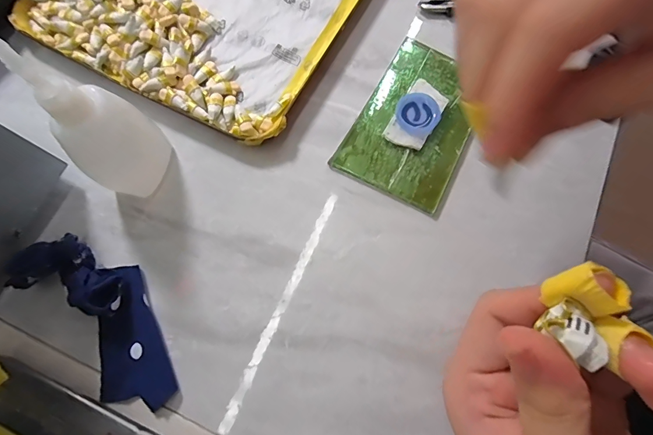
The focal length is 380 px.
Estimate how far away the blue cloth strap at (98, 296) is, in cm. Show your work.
Opposite edges: (33, 243), (165, 406)
Actual size ~ 10.9 cm
Size in pixels = sqrt((165 - 33)**2 + (406 - 243)**2) = 210 px
Depth = focal length * actual size / size in pixels = 380 * 10.9 / 210 = 19.7 cm
